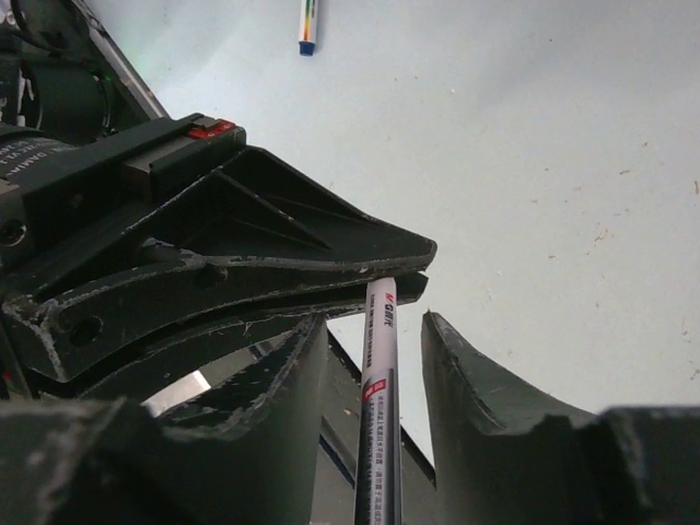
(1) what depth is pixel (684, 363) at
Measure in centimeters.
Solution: roughly 26.7 cm
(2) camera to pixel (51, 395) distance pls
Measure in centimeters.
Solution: roughly 12.4 cm
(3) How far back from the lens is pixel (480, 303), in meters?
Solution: roughly 0.307 m
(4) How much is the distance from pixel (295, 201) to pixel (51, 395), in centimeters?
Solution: roughly 9.7 cm
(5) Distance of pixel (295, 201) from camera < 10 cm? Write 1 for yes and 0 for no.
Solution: 0
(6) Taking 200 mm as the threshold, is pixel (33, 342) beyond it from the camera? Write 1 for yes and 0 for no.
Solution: 0
